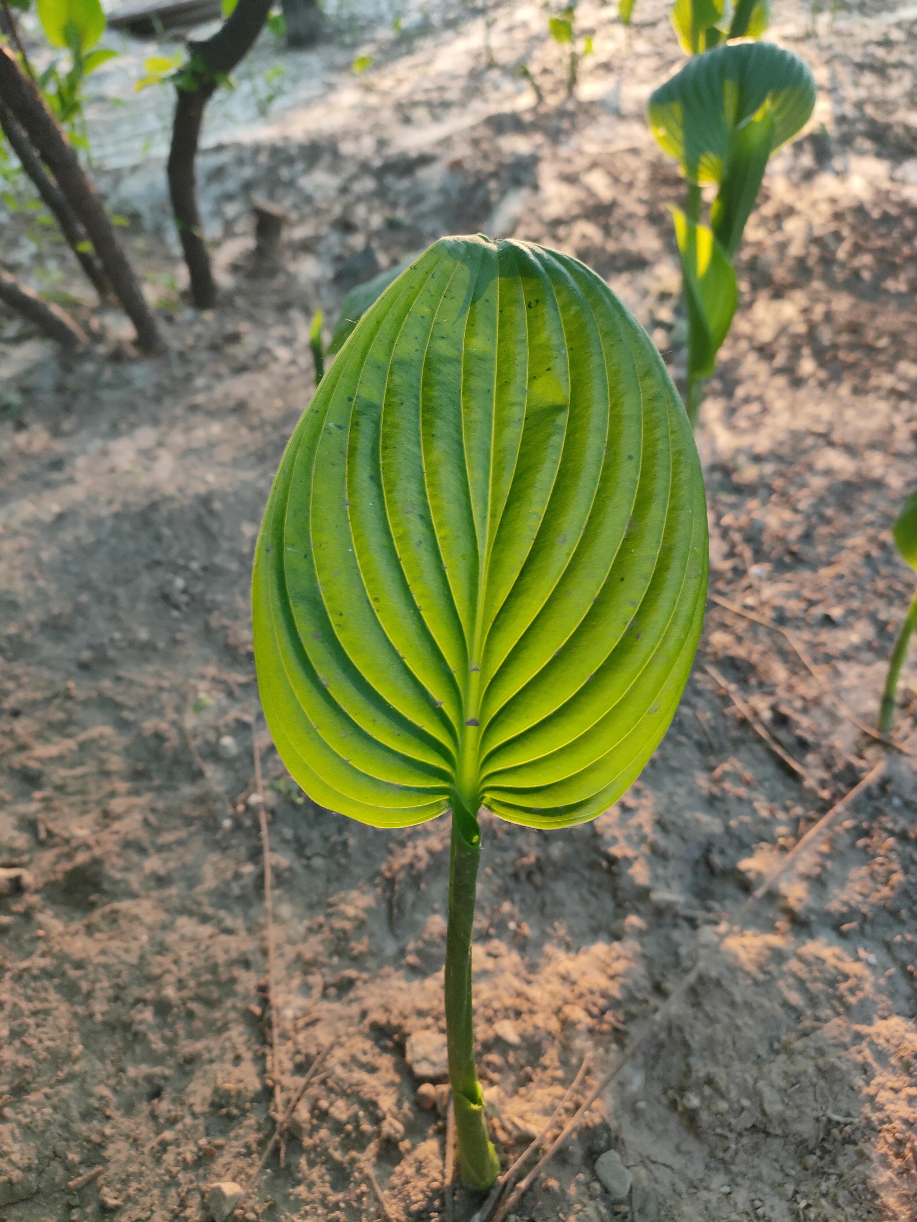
> Quick one: depth of the small green leaf sprout near column 472, row 581? A rough figure will do.
The estimated depth of the small green leaf sprout near column 472, row 581 from the camera is 28 cm.
> What depth would a depth sensor at the camera report for the rolled green leaf near column 703, row 298? A rough figure will do.
The depth of the rolled green leaf near column 703, row 298 is 55 cm.
> What's the distance from my viewpoint to the plant stem near column 460, row 1004? A rough figure will do.
The range from the camera to the plant stem near column 460, row 1004 is 32 cm.
> depth from camera for pixel column 509, row 733
A rough figure will do.
From the viewpoint of this photo, pixel column 509, row 733 is 30 cm away.
> How much distance separates the camera from pixel column 641, row 477? A rough figure will do.
In camera coordinates, pixel column 641, row 477 has a depth of 28 cm.
> please estimate depth for pixel column 58, row 648
A rough figure will do.
The z-distance from the camera to pixel column 58, row 648 is 60 cm.
> What is the Euclidean distance between the plant stem near column 460, row 1004 and the small green leaf sprout near column 472, row 581? A rough figure will do.
In the real scene, the plant stem near column 460, row 1004 and the small green leaf sprout near column 472, row 581 are separated by 13 cm, point to point.
